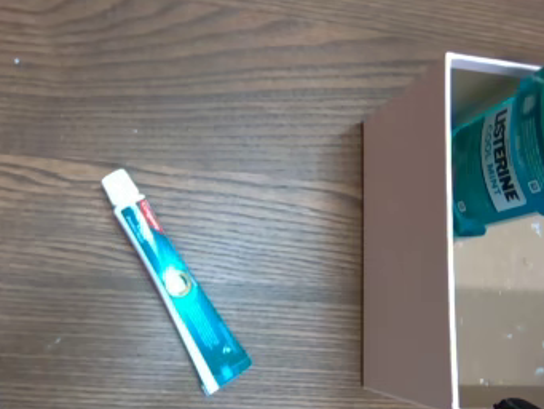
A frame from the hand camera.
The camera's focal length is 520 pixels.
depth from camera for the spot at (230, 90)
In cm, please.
35.7 centimetres.
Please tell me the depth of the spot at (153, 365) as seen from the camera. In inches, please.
12.0 inches.
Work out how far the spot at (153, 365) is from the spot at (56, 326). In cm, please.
6.2 centimetres.
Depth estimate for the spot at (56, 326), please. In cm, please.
29.5 centimetres.
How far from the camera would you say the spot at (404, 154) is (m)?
0.312 metres.
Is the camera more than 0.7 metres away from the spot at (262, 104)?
No.
